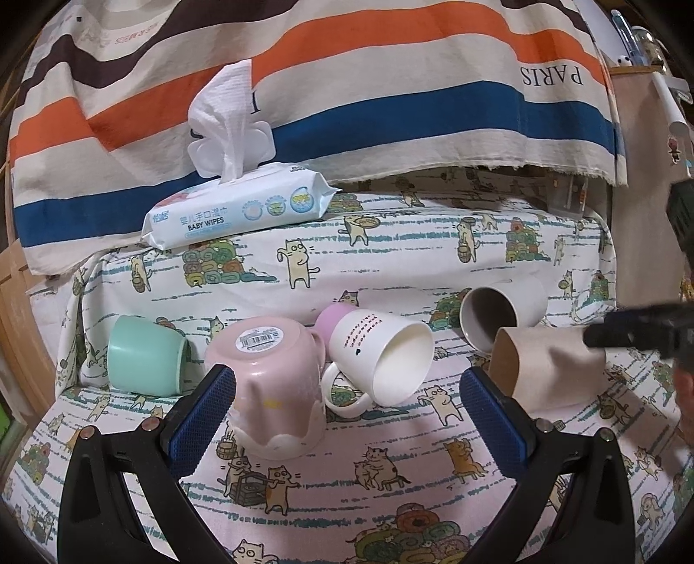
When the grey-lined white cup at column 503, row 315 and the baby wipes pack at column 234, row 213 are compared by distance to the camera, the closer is the baby wipes pack.
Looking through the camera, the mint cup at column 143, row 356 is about 22.0 centimeters away.
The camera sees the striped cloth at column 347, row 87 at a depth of 26.1 centimeters.
